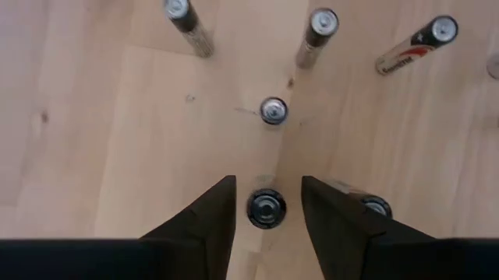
State the lateral offset of the silvery battery located at [181, 12] with respect to the gripper tips. Report lengths in cm.
left: 3.6 cm
Approach-axis distance from fingertips to the silvery battery located at [181, 12], please. Report lengths in cm.
about 0.7 cm
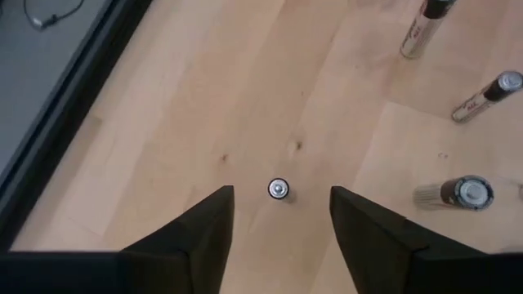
State the lateral offset of the silvery battery located at [466, 193] with respect to the gripper tips. Report lengths in cm.
right: 7.2 cm
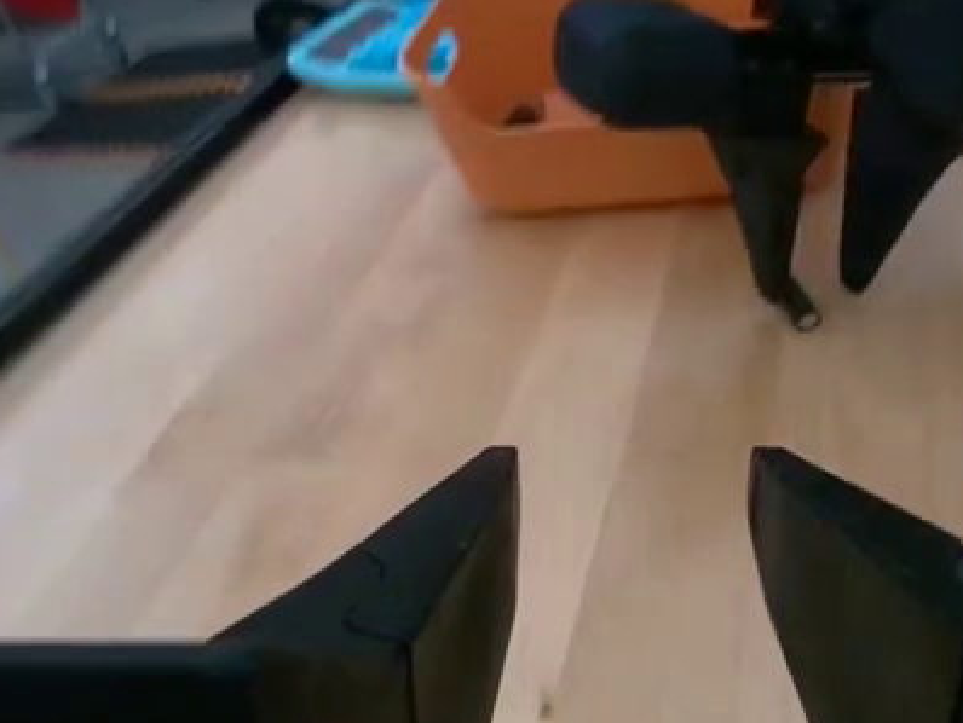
State the lateral offset of the orange bin located at [543, 165] with respect to the gripper tips. Report lengths in cm.
left: 2.8 cm
